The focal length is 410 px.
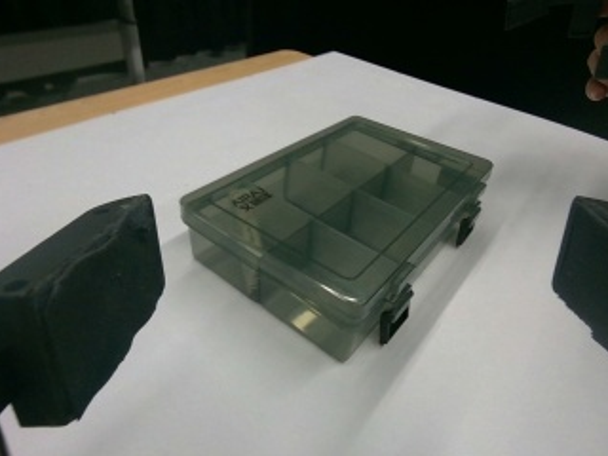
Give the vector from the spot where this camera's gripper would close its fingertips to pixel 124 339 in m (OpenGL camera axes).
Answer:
(-0.050, -0.014, 0.035)

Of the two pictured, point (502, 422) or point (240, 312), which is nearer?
point (502, 422)

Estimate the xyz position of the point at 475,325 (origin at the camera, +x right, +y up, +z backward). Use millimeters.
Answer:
(108, -61, -252)

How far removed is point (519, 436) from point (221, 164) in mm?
301

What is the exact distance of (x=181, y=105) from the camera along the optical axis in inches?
18.52

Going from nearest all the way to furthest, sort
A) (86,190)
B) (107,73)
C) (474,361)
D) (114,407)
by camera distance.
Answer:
1. (114,407)
2. (474,361)
3. (86,190)
4. (107,73)

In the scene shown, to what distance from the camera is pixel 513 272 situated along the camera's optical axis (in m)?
0.293

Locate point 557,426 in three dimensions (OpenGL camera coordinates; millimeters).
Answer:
(130, -102, -202)

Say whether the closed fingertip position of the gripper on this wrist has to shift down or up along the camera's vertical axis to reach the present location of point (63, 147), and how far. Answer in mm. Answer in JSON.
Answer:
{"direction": "up", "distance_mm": 78}

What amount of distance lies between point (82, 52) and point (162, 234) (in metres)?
1.819

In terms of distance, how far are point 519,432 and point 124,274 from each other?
20.8 centimetres

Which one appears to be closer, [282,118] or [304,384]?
[304,384]

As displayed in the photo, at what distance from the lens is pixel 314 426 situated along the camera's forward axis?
0.196 meters

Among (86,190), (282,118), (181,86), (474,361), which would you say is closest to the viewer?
(474,361)

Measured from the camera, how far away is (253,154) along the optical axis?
395mm

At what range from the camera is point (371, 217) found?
0.287 m

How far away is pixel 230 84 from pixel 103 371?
20.24 inches

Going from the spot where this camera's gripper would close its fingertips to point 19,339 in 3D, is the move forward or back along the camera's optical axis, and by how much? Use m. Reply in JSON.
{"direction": "back", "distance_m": 0.052}

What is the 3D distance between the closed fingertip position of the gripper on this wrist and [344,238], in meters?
0.127

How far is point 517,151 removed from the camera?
18.36 inches

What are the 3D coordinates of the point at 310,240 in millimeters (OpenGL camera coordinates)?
(4, -7, -234)

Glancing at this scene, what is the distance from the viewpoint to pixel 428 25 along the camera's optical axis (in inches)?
35.79

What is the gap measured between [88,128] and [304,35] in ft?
3.309

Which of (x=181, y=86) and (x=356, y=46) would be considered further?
(x=356, y=46)

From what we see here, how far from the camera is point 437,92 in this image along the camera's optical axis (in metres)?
0.607

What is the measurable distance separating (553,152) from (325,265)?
400mm

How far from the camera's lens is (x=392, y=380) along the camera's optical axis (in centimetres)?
21.8
